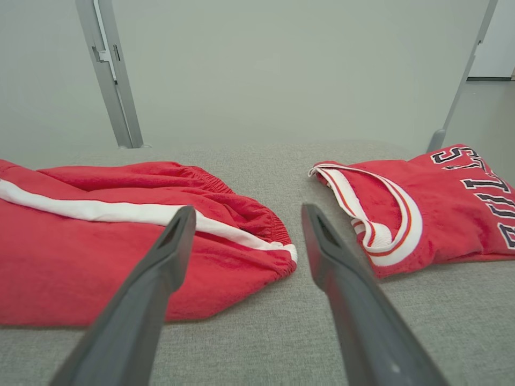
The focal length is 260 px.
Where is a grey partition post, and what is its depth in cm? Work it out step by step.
Location: (113, 98)
Opposite edges: (97, 76), (125, 69)
Size in the image = sqrt((125 - 97)^2 + (76 - 69)^2) = 29 px
Real size ≈ 7.7 cm
Distance from the camera = focal length * real size / size in the image = 260 * 7.7 / 29 = 69.0 cm
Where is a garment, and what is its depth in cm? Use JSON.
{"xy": [433, 207], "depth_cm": 24.0}
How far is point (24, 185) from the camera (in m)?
0.248
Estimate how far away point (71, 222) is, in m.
0.218
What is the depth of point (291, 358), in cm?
16.7
